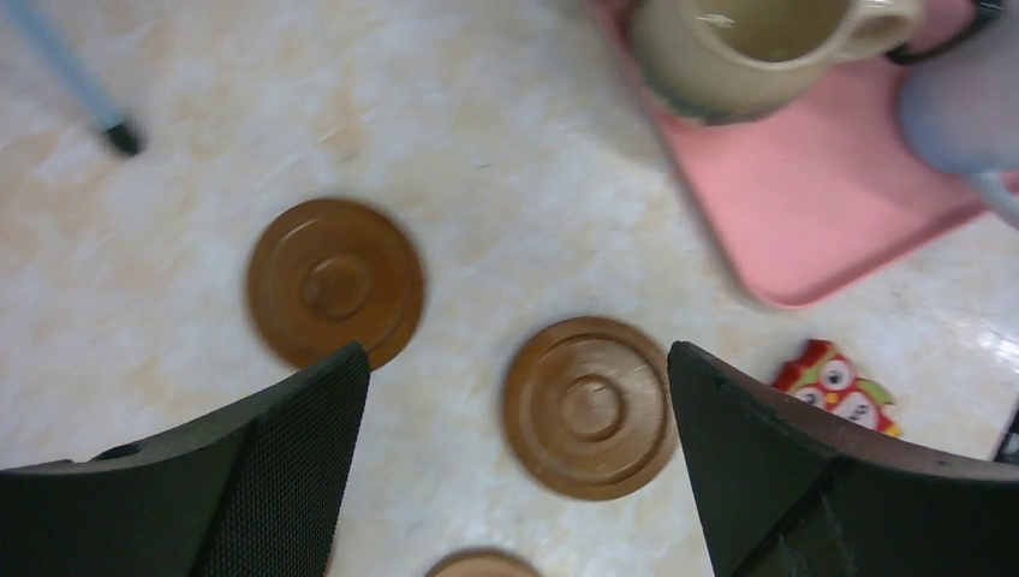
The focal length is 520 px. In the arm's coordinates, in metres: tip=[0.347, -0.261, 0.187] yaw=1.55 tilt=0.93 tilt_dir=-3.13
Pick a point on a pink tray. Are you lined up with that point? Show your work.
Pink tray: pixel (818, 161)
Where the gripper would land if lowered vertically: (529, 336)
Offset right in the image: about 0.180 m
Offset up in the image: about 0.107 m
Image right, in the arm's axes = (cos(yaw), sin(yaw)) = (cos(1.55), sin(1.55)) = (0.021, 1.000)
Image up, in the arm's axes = (-sin(yaw), cos(yaw)) = (-1.000, 0.021)
Move = offset right * image right + offset up * image up = 0.180 * (0.021, 1.000) + 0.107 * (-1.000, 0.021) = (-0.103, 0.182) m
New position = tip + move = (0.347, -0.261) + (-0.103, 0.182) = (0.244, -0.079) m
Distance to move = sqrt((-0.103)^2 + 0.182^2) = 0.209 m
Lined up (within 0.02 m)? 0.209 >= 0.02, so no
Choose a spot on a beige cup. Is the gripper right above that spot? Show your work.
Beige cup: pixel (731, 57)
Where the gripper would land if lowered vertically: (529, 336)
Offset right in the image: about 0.091 m
Offset up in the image: about 0.125 m
Image right, in the arm's axes = (cos(yaw), sin(yaw)) = (cos(1.55), sin(1.55)) = (0.021, 1.000)
Image up, in the arm's axes = (-sin(yaw), cos(yaw)) = (-1.000, 0.021)
Move = offset right * image right + offset up * image up = 0.091 * (0.021, 1.000) + 0.125 * (-1.000, 0.021) = (-0.123, 0.094) m
New position = tip + move = (0.347, -0.261) + (-0.123, 0.094) = (0.224, -0.167) m
Distance to move = sqrt((-0.123)^2 + 0.094^2) = 0.155 m
Lined up (within 0.02 m)? 0.155 >= 0.02, so no
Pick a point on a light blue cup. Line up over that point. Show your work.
Light blue cup: pixel (960, 90)
Where the gripper would land if lowered vertically: (529, 336)
Offset right in the image: about 0.228 m
Offset up in the image: about 0.130 m
Image right, in the arm's axes = (cos(yaw), sin(yaw)) = (cos(1.55), sin(1.55)) = (0.021, 1.000)
Image up, in the arm's axes = (-sin(yaw), cos(yaw)) = (-1.000, 0.021)
Move = offset right * image right + offset up * image up = 0.228 * (0.021, 1.000) + 0.130 * (-1.000, 0.021) = (-0.125, 0.231) m
New position = tip + move = (0.347, -0.261) + (-0.125, 0.231) = (0.222, -0.030) m
Distance to move = sqrt((-0.125)^2 + 0.231^2) = 0.263 m
Lined up before moving (within 0.02 m)? 0.263 >= 0.02, so no
